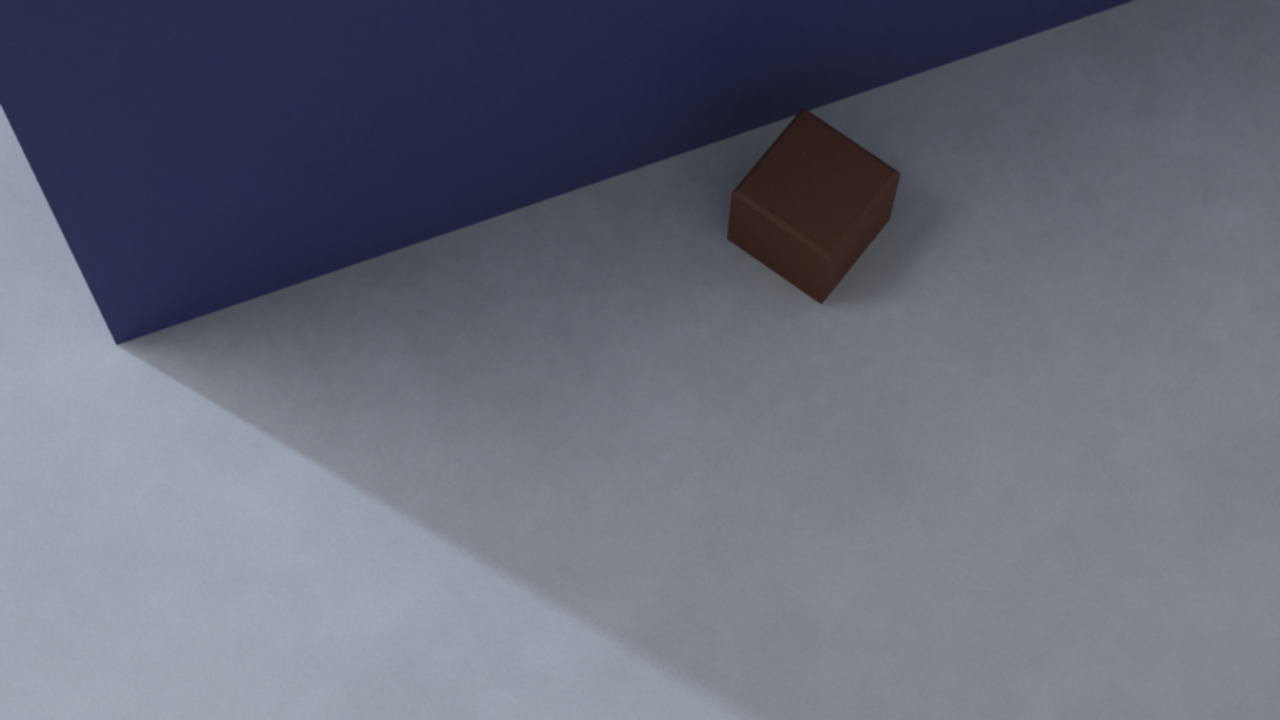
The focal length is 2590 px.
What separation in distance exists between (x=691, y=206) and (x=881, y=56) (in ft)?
0.222

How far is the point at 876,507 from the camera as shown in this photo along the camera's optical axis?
0.697m

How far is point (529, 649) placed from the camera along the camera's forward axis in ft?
2.236

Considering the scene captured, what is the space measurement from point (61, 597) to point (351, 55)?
6.86 inches

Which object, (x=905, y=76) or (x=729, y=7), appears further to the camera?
(x=905, y=76)

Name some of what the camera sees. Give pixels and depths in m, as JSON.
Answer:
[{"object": "cube", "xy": [812, 205], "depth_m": 0.694}]

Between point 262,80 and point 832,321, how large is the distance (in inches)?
7.32

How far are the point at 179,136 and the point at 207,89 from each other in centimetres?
2.0

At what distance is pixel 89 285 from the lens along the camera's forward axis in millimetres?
674

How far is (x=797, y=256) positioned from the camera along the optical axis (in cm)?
70.1

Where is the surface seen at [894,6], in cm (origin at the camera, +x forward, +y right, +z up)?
(70.0, 6.9, 9.6)

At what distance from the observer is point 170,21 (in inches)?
22.54

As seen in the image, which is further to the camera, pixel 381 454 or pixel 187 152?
pixel 381 454

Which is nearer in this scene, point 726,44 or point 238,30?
point 238,30

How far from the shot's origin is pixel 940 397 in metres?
0.709

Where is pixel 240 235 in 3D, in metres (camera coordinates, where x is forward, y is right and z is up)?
(0.680, -0.105, 0.033)

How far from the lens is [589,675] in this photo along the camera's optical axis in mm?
679

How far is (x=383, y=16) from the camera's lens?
60.5 cm
